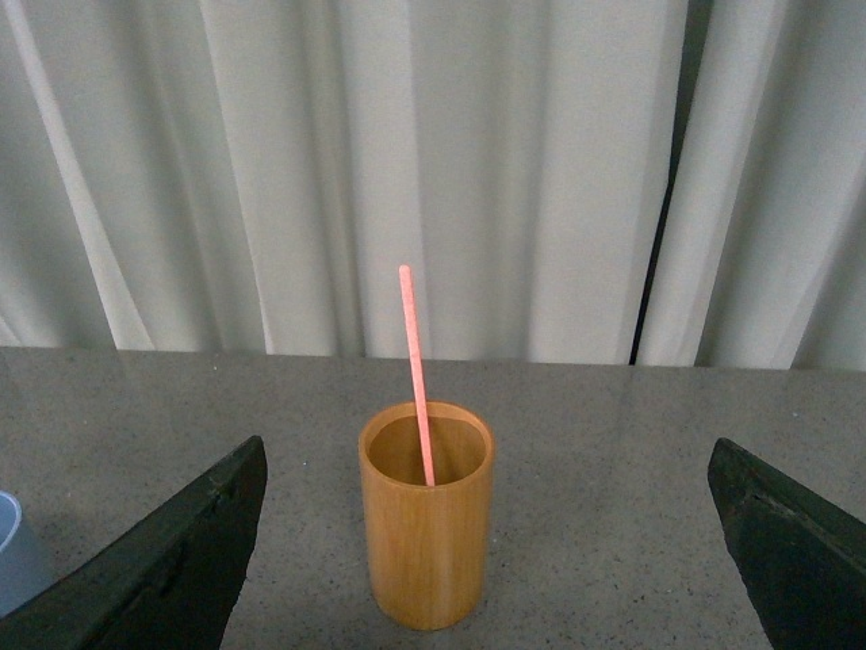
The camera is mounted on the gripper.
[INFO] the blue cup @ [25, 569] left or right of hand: left
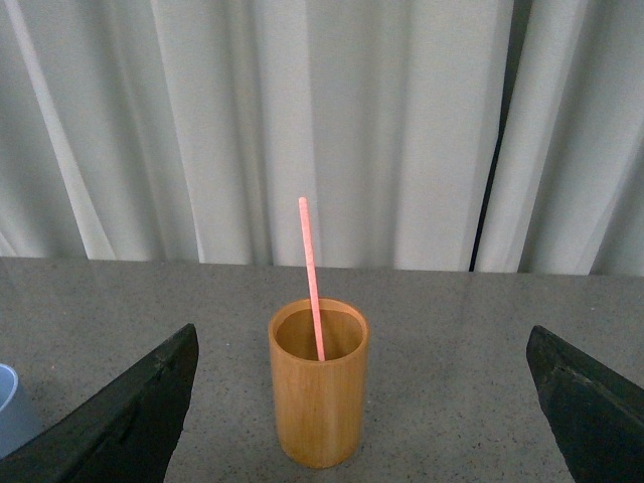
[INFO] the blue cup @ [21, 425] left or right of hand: left
